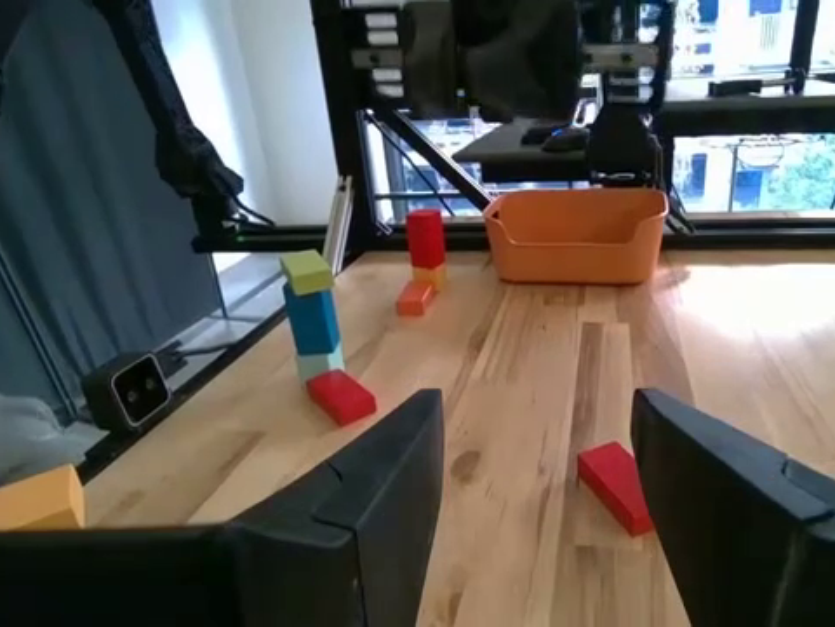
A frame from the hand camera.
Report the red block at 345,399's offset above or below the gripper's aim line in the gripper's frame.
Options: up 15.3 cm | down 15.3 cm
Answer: down 15.3 cm
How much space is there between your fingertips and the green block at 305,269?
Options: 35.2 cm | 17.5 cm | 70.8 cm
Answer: 35.2 cm
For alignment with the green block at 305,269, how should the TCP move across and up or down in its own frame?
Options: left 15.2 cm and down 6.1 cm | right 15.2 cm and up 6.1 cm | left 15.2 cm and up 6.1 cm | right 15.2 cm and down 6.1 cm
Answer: left 15.2 cm and down 6.1 cm
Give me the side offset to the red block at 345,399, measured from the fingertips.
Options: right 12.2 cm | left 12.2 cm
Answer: left 12.2 cm
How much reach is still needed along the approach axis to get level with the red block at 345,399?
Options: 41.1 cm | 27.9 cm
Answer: 27.9 cm
